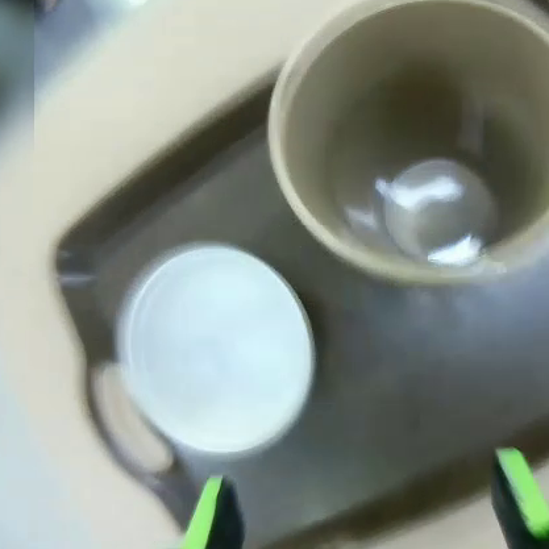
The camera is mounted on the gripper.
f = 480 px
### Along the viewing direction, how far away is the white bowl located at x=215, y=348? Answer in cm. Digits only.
28.7

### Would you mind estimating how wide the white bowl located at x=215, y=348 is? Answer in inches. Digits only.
5.1

